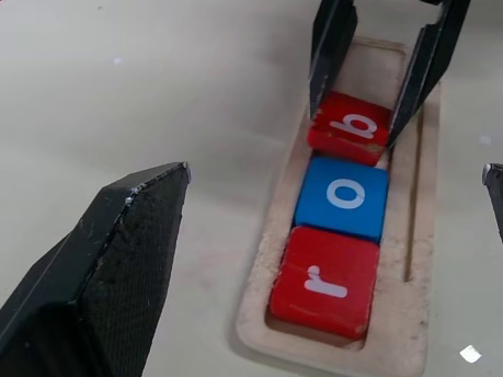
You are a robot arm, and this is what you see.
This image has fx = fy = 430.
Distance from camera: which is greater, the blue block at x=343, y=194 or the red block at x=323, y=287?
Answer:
the blue block
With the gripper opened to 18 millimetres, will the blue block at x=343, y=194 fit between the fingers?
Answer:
no
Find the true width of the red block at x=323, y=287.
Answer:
approx. 30 millimetres
